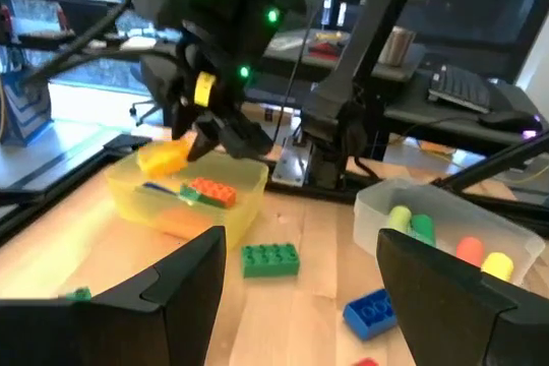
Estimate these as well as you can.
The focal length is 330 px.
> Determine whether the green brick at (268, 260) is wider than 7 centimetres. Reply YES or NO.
NO
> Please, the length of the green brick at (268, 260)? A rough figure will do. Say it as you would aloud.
six centimetres
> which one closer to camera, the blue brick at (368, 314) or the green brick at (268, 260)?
the blue brick
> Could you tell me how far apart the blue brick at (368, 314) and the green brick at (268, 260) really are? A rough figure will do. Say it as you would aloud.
twelve centimetres
